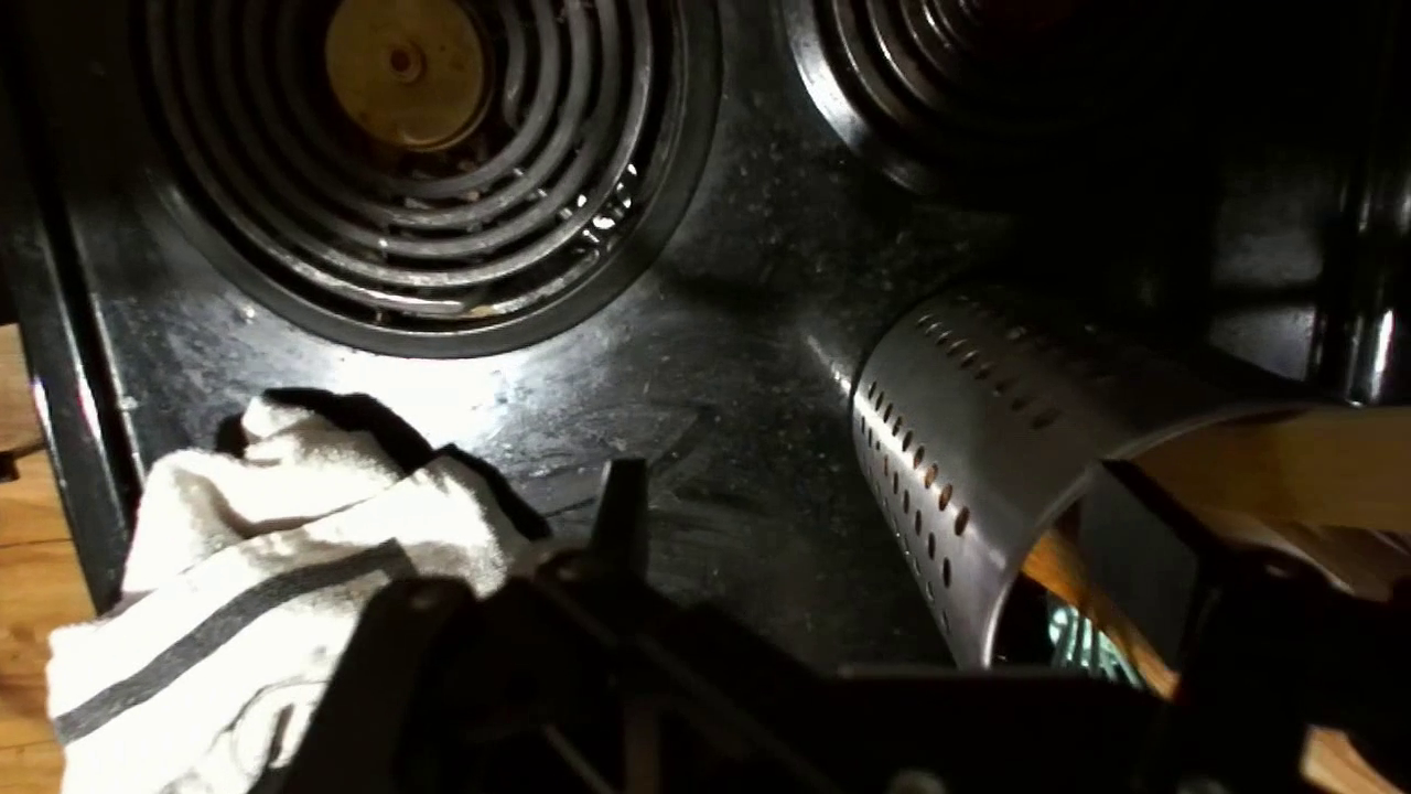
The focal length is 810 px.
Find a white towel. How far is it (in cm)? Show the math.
Pixel: (281, 530)
Endpoints: (63, 744), (396, 467)
Size in the image = √((396 - 63)² + (744 - 467)²) = 433 px
True size ≈ 16.6 cm
Distance = focal length · true size / size in the image = 810 · 16.6 / 433 = 31.1 cm
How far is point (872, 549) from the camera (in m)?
0.371
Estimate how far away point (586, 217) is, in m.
0.319
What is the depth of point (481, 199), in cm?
32.1
